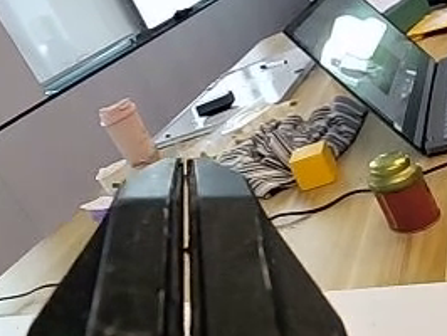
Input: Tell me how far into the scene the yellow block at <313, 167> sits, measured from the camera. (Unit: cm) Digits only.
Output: 71.0
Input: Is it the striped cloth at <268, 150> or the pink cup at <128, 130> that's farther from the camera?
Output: pink cup
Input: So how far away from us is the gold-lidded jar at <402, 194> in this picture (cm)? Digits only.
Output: 51.9
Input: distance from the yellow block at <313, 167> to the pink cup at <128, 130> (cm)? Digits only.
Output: 55.5
